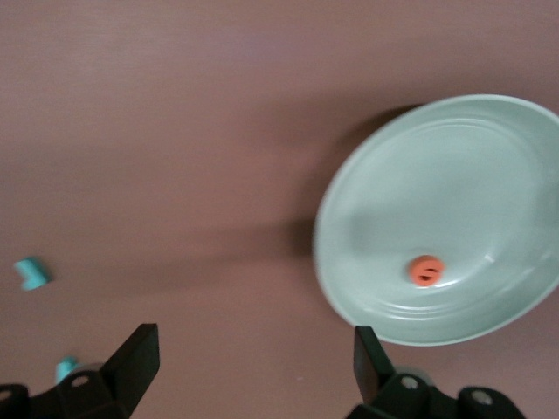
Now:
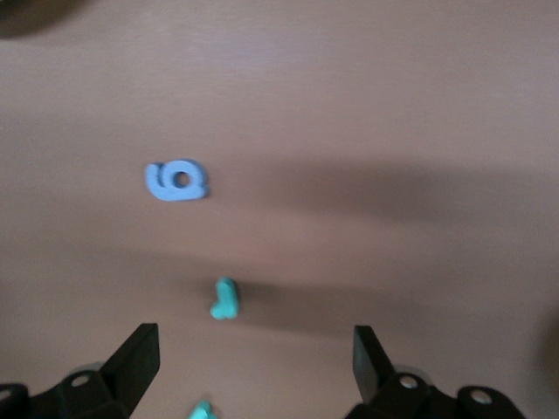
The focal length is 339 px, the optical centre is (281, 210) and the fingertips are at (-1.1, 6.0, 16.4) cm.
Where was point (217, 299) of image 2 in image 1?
[23, 275]
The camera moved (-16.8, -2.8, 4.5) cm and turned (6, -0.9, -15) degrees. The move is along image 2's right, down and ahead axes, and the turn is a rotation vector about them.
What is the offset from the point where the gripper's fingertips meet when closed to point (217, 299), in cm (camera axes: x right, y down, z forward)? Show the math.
Same point in image 1: (23, 275)
Lens distortion: small
Corrected for the turn = (23, 275) rotated by (-6, 0.9, 15) degrees = (15, 242)
Disparity in x = 15 - 217 = -202 px
Pixels from centre = 15 - 281 = -266 px
Depth = (focal length * move right - pixels from centre * move ahead) / disparity = (339 * (-16.8) - (-266) * 4.5) / (-202) = (-5695.2 - (-1197)) / (-202) = -4498.2 / (-202) = 22.3 cm
Right of the camera = (x - centre x) * depth / focal length = (217 - 281) * 22.3 / 339 = -4.2 cm
Down from the camera = (y - centre y) * depth / focal length = (299 - 210) * 22.3 / 339 = 5.9 cm
From the fingertips = (right, down, depth) - fingertips = (-4.2, 5.9, 22.3) - (-1.1, 6.0, 16.4) = (-3.1, -0.1, 5.9) cm
Would closing now pinch that exact spot? no
